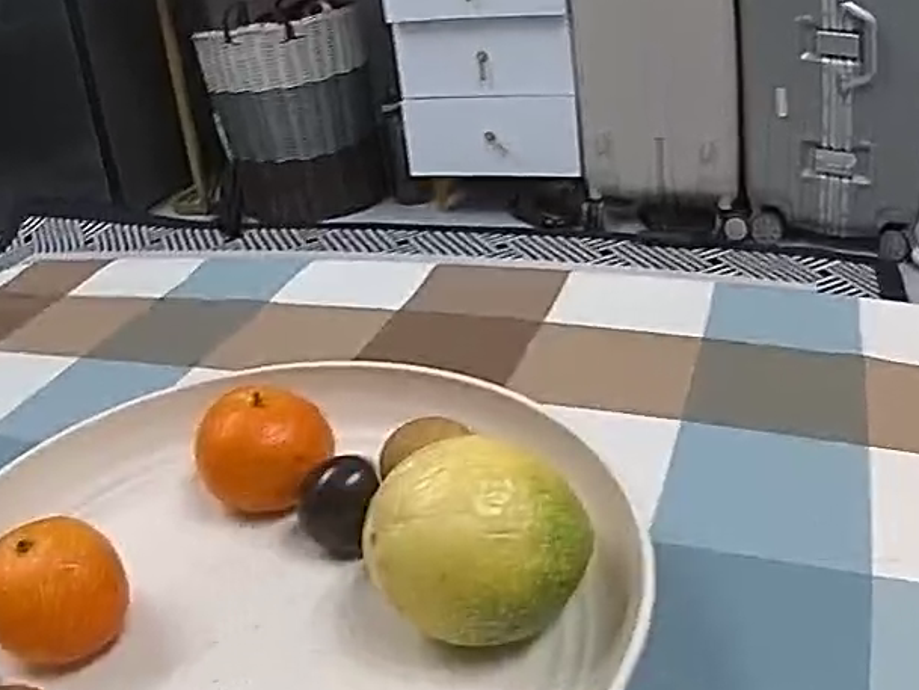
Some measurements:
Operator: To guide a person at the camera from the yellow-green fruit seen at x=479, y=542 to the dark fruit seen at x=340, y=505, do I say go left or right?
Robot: Left
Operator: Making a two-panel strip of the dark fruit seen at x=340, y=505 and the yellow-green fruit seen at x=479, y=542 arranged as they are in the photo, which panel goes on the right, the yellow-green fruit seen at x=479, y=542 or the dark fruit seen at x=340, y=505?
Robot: The yellow-green fruit
